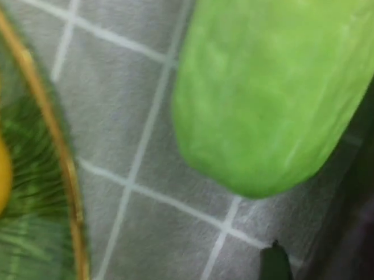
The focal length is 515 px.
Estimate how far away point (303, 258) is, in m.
0.181
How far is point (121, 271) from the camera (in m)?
0.209
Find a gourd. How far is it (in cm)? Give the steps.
Position in the image: (285, 74)
Opposite edges: (195, 5), (368, 87)
Size in pixels = √((368 − 195)² + (87 − 5)²) = 191 px
Physical size ≈ 4.7 cm
Distance from the camera = focal length × physical size / size in pixels = 515 × 4.7 / 191 = 12.7 cm
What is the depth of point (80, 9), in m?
0.179
